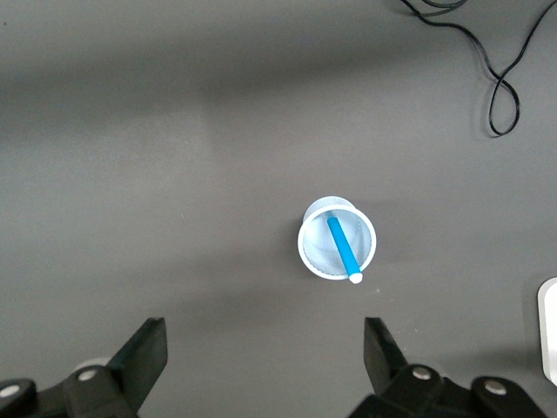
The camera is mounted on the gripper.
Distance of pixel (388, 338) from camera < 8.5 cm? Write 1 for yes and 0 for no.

0

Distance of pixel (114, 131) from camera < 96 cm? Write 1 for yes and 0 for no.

1

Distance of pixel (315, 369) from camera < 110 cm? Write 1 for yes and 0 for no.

1

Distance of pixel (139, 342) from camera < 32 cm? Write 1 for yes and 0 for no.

1

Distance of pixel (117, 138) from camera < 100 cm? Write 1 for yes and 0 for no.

1

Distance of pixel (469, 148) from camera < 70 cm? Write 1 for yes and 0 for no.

1

